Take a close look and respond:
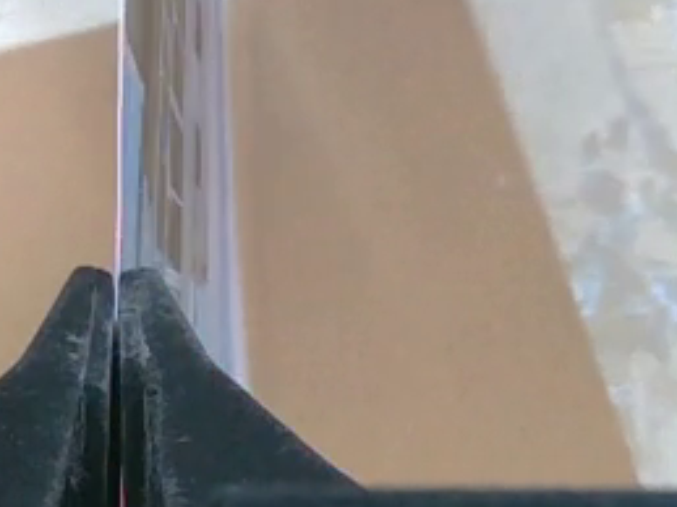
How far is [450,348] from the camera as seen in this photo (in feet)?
1.471

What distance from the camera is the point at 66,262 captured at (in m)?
0.421

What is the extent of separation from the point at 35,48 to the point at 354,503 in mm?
425

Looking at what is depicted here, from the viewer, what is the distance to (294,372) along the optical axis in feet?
1.422

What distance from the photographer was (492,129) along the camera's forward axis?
0.468 m

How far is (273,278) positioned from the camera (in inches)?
17.24

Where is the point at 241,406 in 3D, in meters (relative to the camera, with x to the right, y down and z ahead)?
(-0.008, 0.013, 0.097)

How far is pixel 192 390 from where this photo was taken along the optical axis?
99 millimetres

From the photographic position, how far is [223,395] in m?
0.099

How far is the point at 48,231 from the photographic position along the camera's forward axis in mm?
421

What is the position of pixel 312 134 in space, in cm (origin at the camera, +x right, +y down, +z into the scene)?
(-1.2, -4.7, 45.2)

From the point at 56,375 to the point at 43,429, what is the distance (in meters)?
0.013

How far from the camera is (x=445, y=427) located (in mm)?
443

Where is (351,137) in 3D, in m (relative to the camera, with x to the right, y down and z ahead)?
(0.003, -0.046, 0.455)

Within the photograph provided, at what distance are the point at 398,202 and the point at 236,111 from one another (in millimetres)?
73
